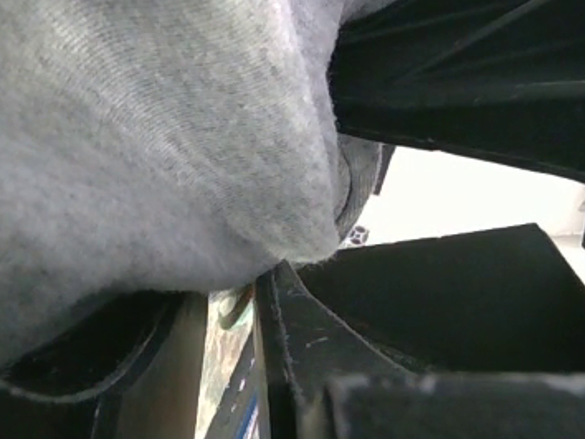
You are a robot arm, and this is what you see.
The camera is separated from pixel column 537, row 7 by 11.9 centimeters.
From the viewpoint of this photo, pixel column 326, row 53 is 11.1 centimeters away.
The 3D distance between pixel column 291, row 28 and pixel column 326, row 53 comes to 2.3 centimeters.
Pixel column 88, row 362 has a depth from the camera of 7.8 centimeters.
From the lens, pixel column 580, row 283 is about 16.7 centimeters away.
The camera is separated from pixel column 430, row 182 by 125.6 centimeters.
Pixel column 291, row 28 lies at roughly 8.9 centimeters from the camera.
The direct distance between pixel column 88, row 362 and pixel column 580, row 283 works out to 13.2 centimeters.
